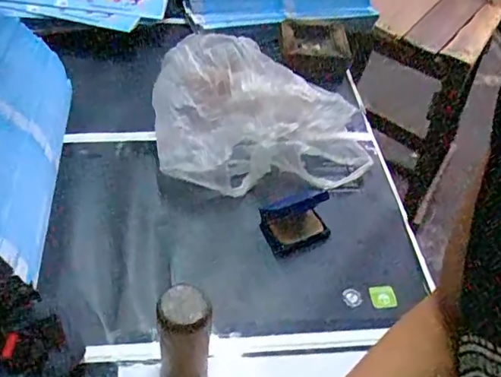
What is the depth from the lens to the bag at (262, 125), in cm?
62.3
